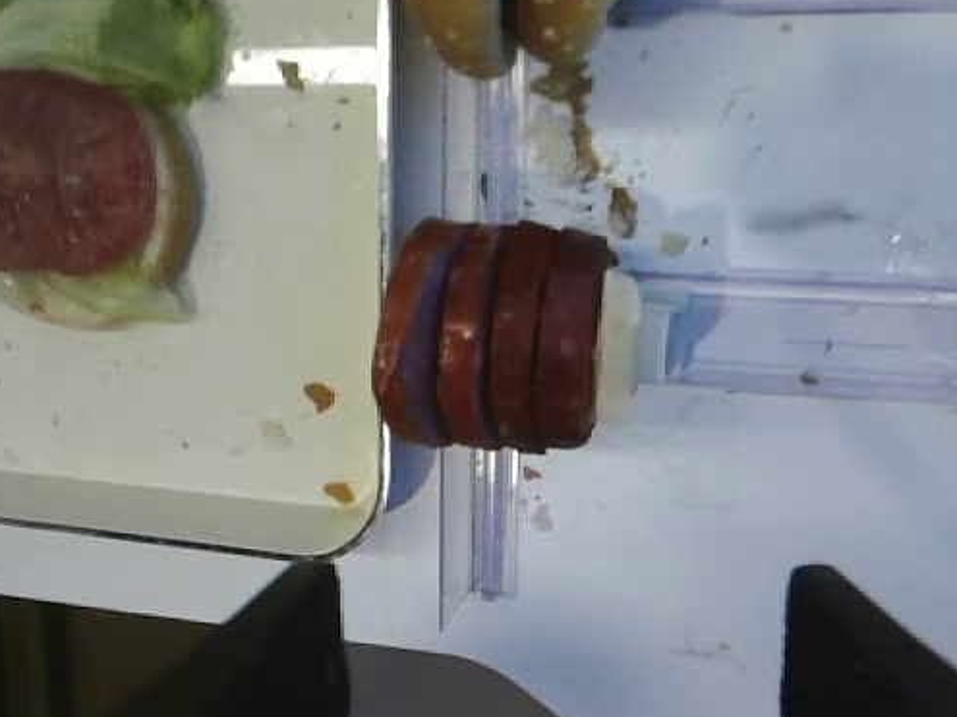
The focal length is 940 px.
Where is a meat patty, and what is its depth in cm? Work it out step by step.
Location: (47, 153)
Opposite edges: (49, 72), (49, 269)
Span in the image = 269 - 72 = 197 px
Physical span: about 5.9 cm
Depth = focal length * physical span / span in the image = 940 * 5.9 / 197 = 28.2 cm
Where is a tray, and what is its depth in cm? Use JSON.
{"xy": [171, 433], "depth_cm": 32.6}
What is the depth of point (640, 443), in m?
0.291
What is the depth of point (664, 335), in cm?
24.1
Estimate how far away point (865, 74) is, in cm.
26.1
